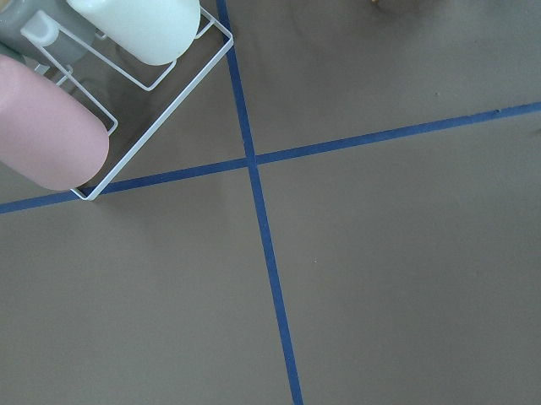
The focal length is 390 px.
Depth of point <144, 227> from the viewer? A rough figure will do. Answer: Point <144, 227> sits about 40 cm away.
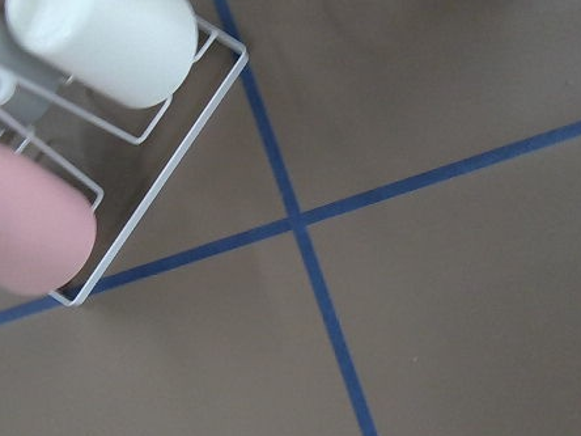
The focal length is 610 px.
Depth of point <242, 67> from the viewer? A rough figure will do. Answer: Point <242, 67> sits about 45 cm away.
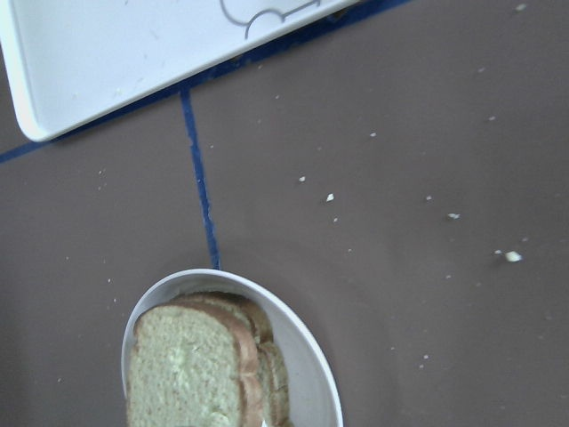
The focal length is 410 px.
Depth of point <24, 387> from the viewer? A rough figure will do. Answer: Point <24, 387> sits about 48 cm away.
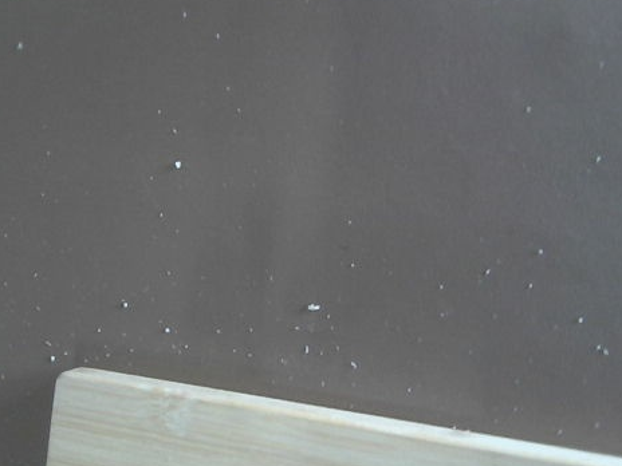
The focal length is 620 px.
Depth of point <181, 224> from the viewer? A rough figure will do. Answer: Point <181, 224> sits about 26 cm away.
